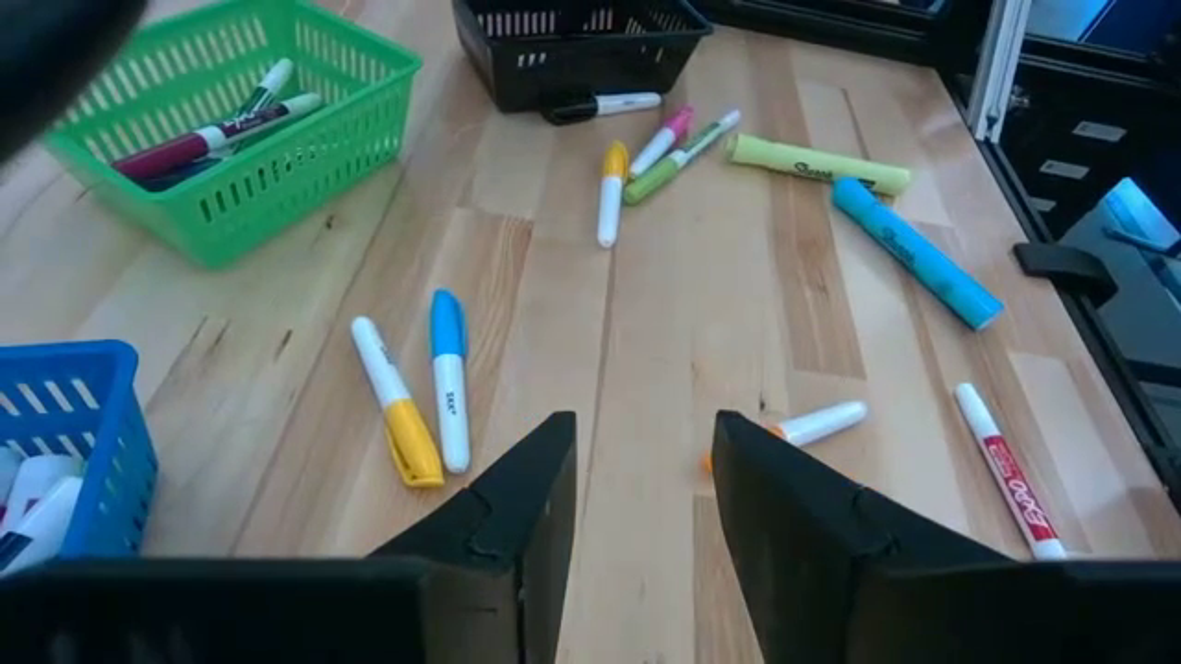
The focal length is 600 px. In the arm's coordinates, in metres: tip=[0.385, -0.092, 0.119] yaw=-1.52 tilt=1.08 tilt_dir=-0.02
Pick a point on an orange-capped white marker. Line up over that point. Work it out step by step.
Orange-capped white marker: at (617, 154)
Going straight down, the gripper lands at: (582, 640)
Offset right in the picture: about 0.014 m
Offset up in the picture: about 0.263 m
Picture right, in the arm's axes = (cos(yaw), sin(yaw)) = (cos(-1.52), sin(-1.52)) = (0.051, -0.999)
Picture up, in the arm's axes = (-sin(yaw), cos(yaw)) = (0.999, 0.051)
Move = offset right * picture right + offset up * picture up = 0.014 * (0.051, -0.999) + 0.263 * (0.999, 0.051) = (0.263, -0.001) m
Target = tip + move = (0.385, -0.092) + (0.263, -0.001) = (0.648, -0.093) m
Length of the move = sqrt(0.263^2 + (-0.001)^2) = 0.263 m
Lined up before moving (within 0.02 m)? 0.263 >= 0.02, so no
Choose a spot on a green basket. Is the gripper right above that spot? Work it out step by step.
Green basket: at (181, 76)
Going straight down, the gripper lands at: (582, 640)
Offset right in the picture: about -0.218 m
Offset up in the picture: about 0.247 m
Picture right, in the arm's axes = (cos(yaw), sin(yaw)) = (cos(-1.52), sin(-1.52)) = (0.051, -0.999)
Picture up, in the arm's axes = (-sin(yaw), cos(yaw)) = (0.999, 0.051)
Move = offset right * picture right + offset up * picture up = -0.218 * (0.051, -0.999) + 0.247 * (0.999, 0.051) = (0.236, 0.230) m
Target = tip + move = (0.385, -0.092) + (0.236, 0.230) = (0.621, 0.138) m
Length of the move = sqrt(0.236^2 + 0.230^2) = 0.330 m
Lined up (within 0.02 m)? 0.330 >= 0.02, so no
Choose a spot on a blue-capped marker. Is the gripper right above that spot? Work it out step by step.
Blue-capped marker: at (449, 331)
Going straight down, the gripper lands at: (582, 640)
Offset right in the picture: about -0.062 m
Offset up in the picture: about 0.118 m
Picture right, in the arm's axes = (cos(yaw), sin(yaw)) = (cos(-1.52), sin(-1.52)) = (0.051, -0.999)
Picture up, in the arm's axes = (-sin(yaw), cos(yaw)) = (0.999, 0.051)
Move = offset right * picture right + offset up * picture up = -0.062 * (0.051, -0.999) + 0.118 * (0.999, 0.051) = (0.115, 0.068) m
Target = tip + move = (0.385, -0.092) + (0.115, 0.068) = (0.500, -0.024) m
Length of the move = sqrt(0.115^2 + 0.068^2) = 0.134 m
Lined up (within 0.02 m)? 0.134 >= 0.02, so no
